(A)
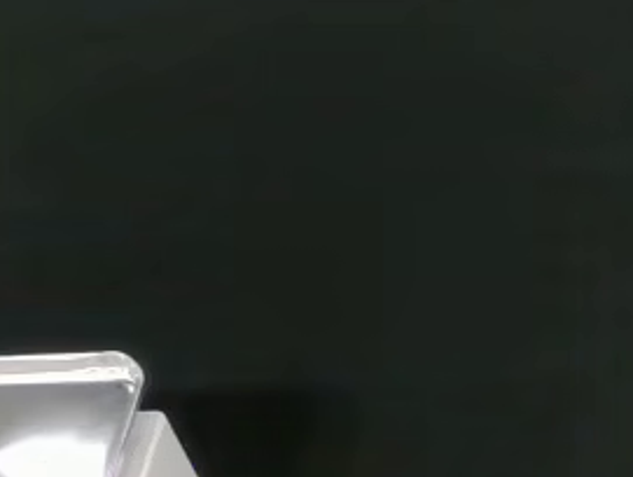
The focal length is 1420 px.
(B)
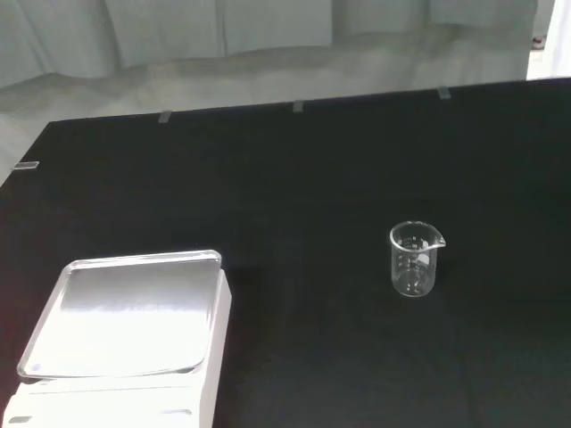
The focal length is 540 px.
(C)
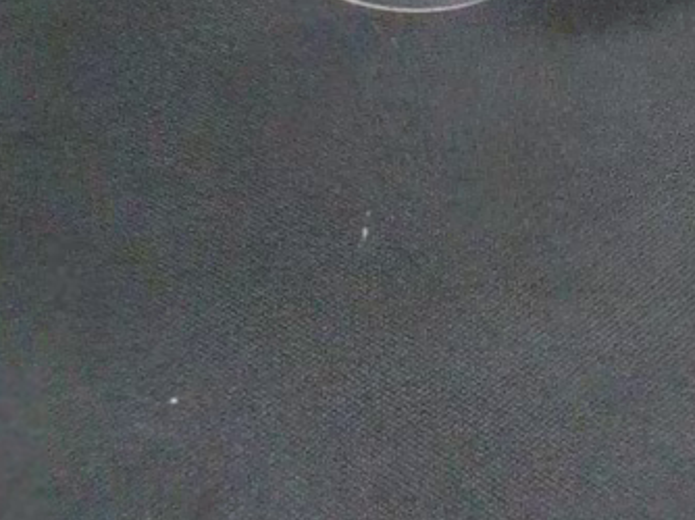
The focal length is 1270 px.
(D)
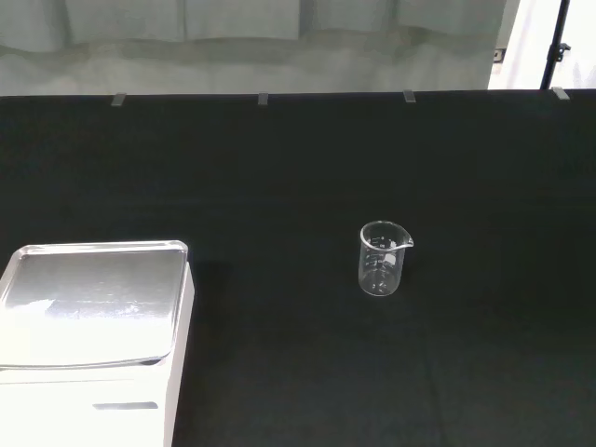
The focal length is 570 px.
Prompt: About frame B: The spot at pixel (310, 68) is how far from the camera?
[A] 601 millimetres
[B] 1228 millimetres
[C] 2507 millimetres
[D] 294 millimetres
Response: [B]

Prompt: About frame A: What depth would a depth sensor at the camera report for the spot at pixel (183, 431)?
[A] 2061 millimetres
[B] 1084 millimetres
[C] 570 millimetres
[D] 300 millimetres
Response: [C]

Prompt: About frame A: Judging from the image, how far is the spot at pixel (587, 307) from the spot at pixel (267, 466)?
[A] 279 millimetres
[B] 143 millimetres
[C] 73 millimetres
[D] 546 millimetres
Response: [B]

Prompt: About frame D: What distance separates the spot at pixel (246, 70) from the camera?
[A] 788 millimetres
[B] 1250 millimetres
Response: [B]

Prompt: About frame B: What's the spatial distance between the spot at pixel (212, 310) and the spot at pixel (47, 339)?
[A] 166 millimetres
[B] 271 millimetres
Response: [A]

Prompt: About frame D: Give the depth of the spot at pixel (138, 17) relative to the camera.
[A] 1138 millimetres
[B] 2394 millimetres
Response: [A]

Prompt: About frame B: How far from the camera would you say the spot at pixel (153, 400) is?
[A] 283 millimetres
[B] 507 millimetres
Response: [B]

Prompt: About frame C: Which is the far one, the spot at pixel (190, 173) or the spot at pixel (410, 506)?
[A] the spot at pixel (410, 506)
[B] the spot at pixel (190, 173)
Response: [B]

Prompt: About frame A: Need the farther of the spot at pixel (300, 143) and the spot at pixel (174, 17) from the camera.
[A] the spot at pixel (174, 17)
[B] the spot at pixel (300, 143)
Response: [A]

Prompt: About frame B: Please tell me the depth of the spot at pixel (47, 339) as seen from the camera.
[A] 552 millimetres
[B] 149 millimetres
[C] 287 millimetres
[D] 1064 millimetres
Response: [A]

